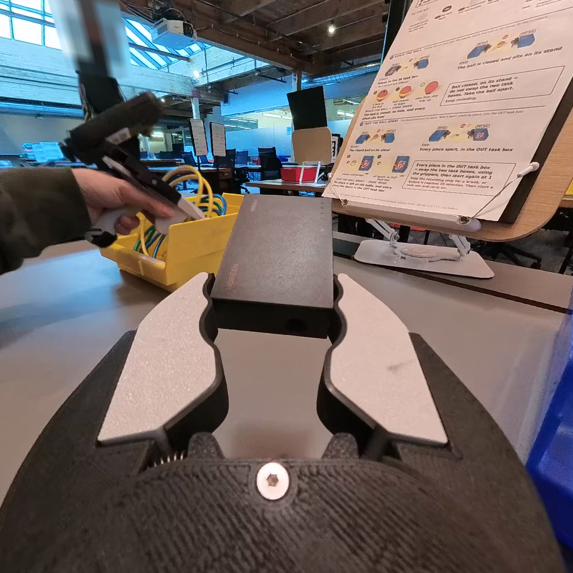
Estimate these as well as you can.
the black switch at x=278, y=248 to the table at x=37, y=336 straight line - 32cm.
distance between pixel x=49, y=439 and pixel x=329, y=458 - 6cm.
the black switch at x=278, y=248 depth - 13cm.
the table at x=37, y=336 depth - 28cm.
